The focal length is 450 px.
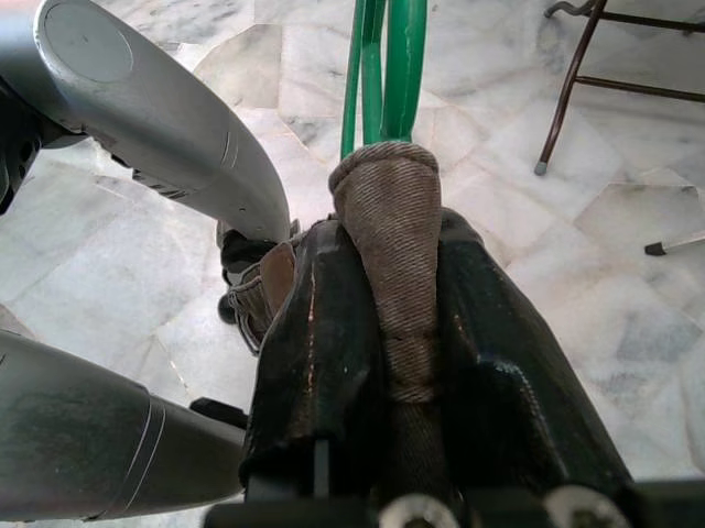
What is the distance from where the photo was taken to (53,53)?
0.26m

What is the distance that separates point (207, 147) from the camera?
0.33 m

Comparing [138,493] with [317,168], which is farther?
[317,168]

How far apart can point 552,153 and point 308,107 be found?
597 millimetres

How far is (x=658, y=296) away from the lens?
0.90 meters

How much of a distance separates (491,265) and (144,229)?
1052 mm

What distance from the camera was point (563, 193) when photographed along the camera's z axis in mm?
999

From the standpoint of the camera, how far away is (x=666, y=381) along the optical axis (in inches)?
32.89

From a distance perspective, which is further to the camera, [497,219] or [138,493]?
[497,219]

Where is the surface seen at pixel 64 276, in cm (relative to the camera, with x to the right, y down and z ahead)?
(-62.3, 3.7, 94.1)

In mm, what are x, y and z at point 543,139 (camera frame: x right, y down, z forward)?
(451, -289, 1067)

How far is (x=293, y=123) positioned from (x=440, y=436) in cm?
108.7

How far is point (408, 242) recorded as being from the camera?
0.07 m

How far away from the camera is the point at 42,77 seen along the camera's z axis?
0.26m

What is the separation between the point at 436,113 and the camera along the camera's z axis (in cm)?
109.9

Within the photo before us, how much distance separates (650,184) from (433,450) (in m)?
1.18

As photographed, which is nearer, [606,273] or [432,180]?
[432,180]
